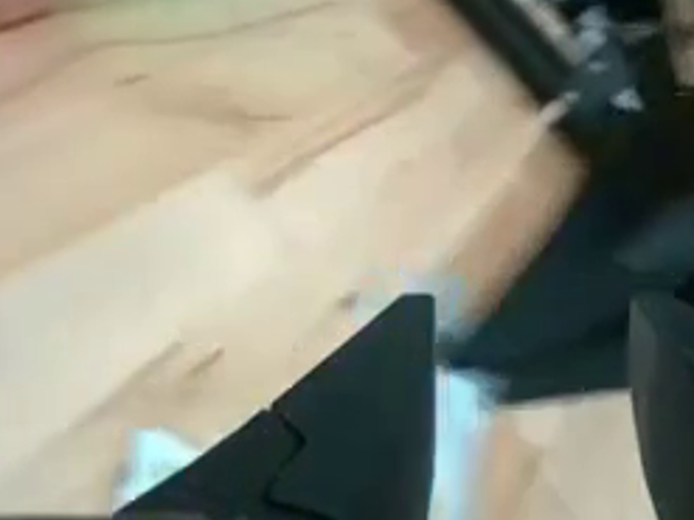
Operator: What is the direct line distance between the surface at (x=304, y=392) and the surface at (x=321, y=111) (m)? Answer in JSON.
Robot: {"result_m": 0.359}
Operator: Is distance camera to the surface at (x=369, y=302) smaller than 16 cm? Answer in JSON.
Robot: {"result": false}
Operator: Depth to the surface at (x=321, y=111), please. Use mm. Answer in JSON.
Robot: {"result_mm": 430}
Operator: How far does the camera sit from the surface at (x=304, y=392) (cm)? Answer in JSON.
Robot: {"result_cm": 8.1}
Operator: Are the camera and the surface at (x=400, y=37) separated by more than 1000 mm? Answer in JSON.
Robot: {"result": false}
